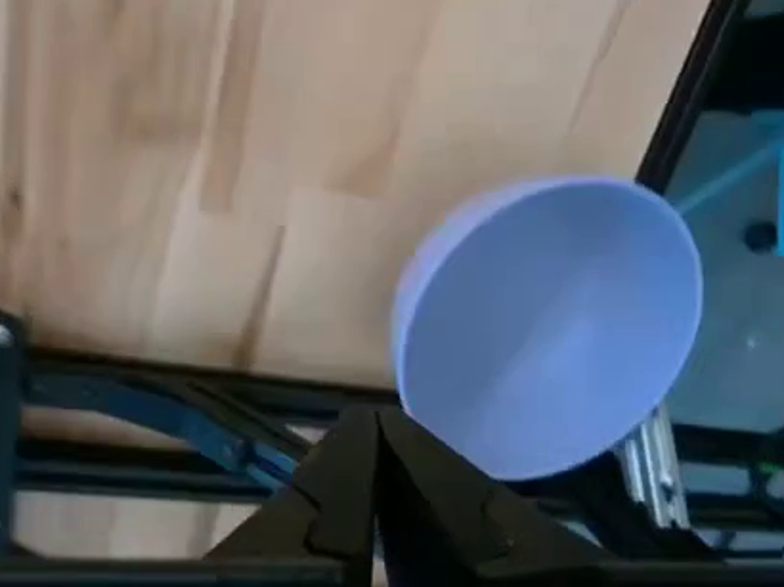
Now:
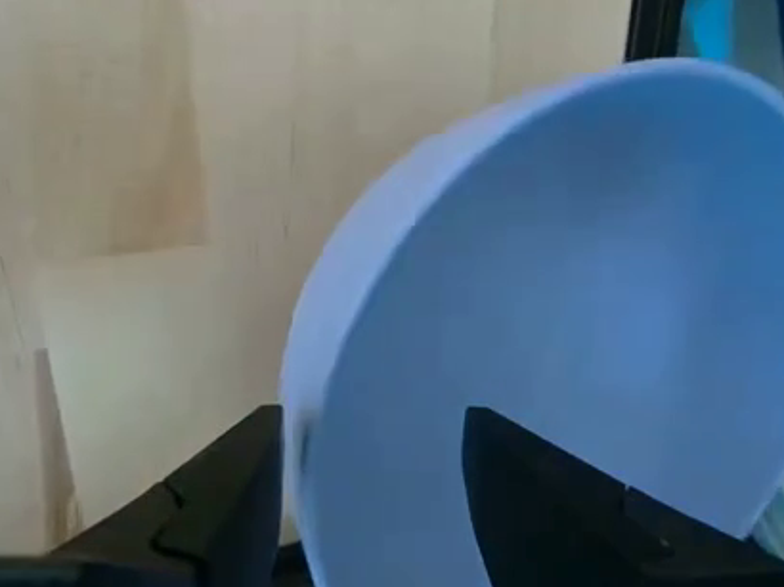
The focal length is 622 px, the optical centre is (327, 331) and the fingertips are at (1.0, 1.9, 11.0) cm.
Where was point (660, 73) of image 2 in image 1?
[617, 187]
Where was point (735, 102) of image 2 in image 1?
[654, 215]
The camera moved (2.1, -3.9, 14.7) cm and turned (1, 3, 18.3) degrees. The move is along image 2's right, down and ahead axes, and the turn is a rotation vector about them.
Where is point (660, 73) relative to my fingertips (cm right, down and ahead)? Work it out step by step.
In image 1: (617, 187)
Lens distortion: small
With the camera's turn undone = (617, 187) rotated by (-1, -3, -18.3) degrees = (521, 125)
Parallax in x = 521 - 660 = -139 px
Pixels from centre = 521 - 327 = 194 px
Depth = (focal length * move right - pixels from centre * move ahead) / parallax = (622 * 2.1 - 194 * 14.7) / (-139) = (1306.2 - 2851.8) / (-139) = -1545.6 / (-139) = 11.1 cm
Right of the camera = (x - centre x) * depth / focal length = (660 - 327) * 11.1 / 622 = 5.9 cm
Down from the camera = (y - centre y) * depth / focal length = (73 - 331) * 11.1 / 622 = -4.6 cm
Offset = (right, down, depth) - fingertips = (5.9, -4.6, 11.1) - (1.0, 1.9, 11.0) = (4.9, -6.5, 0.1) cm
If I closed now, would that point be between the fingertips? no
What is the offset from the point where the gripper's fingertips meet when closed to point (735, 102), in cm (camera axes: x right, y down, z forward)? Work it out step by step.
In image 1: (654, 215)
Lens distortion: small
With the camera's turn undone = (654, 215) rotated by (-1, -3, -18.3) degrees = (564, 140)
Parallax in x = 564 - 735 = -171 px
Pixels from centre = 564 - 327 = 237 px
Depth = (focal length * move right - pixels from centre * move ahead) / parallax = (622 * 2.1 - 237 * 14.7) / (-171) = (1306.2 - 3483.9) / (-171) = -2177.7 / (-171) = 12.7 cm
Right of the camera = (x - centre x) * depth / focal length = (735 - 327) * 12.7 / 622 = 8.3 cm
Down from the camera = (y - centre y) * depth / focal length = (102 - 331) * 12.7 / 622 = -4.7 cm
Offset = (right, down, depth) - fingertips = (8.3, -4.7, 12.7) - (1.0, 1.9, 11.0) = (7.3, -6.6, 1.7) cm
If I closed now, would that point be between the fingertips? no
